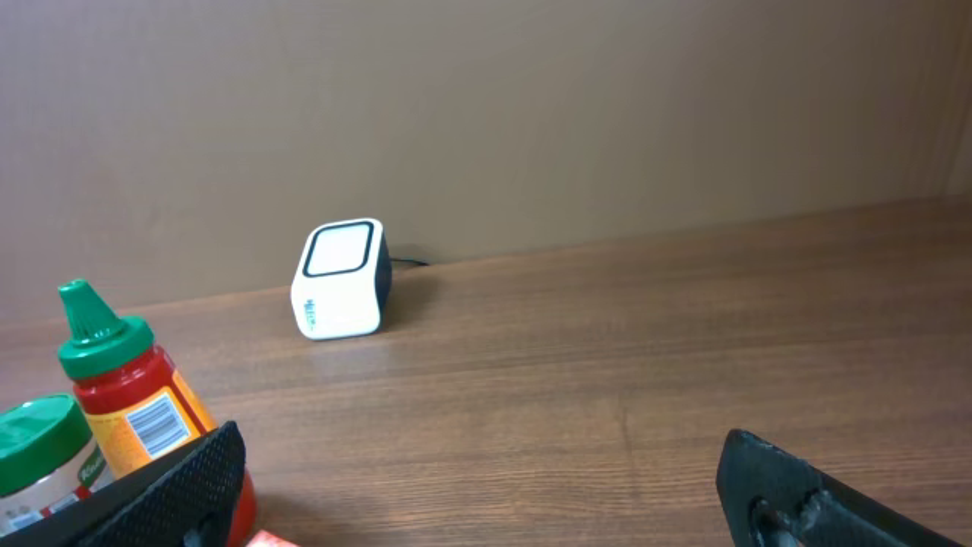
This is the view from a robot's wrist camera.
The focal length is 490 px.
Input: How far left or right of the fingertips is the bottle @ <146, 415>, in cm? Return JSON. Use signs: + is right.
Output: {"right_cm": -17.5}
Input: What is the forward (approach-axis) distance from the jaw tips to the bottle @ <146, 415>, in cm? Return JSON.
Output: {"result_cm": 12.7}
